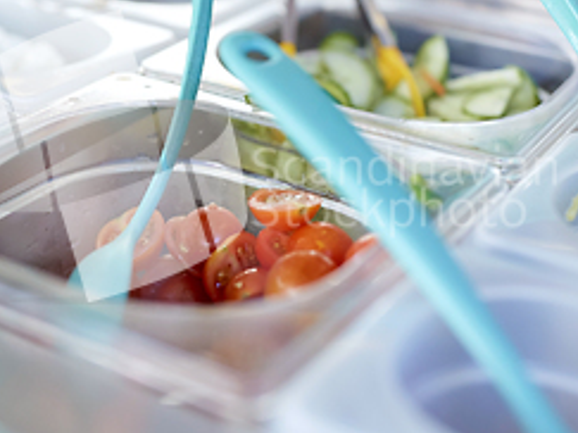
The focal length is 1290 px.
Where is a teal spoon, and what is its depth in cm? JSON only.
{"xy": [419, 255], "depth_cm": 33.9}
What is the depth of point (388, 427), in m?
0.326
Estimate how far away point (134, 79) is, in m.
0.509
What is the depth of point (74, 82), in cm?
50.1
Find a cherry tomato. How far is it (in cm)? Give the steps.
Location: (200, 234)
Edges: (170, 250), (234, 215)
Span in the image = √((234 − 170)² + (250 − 215)²) = 73 px
Actual span ≈ 2.6 cm
Depth = focal length × actual span ÷ span in the image = 1290 × 2.6 ÷ 73 = 45.9 cm
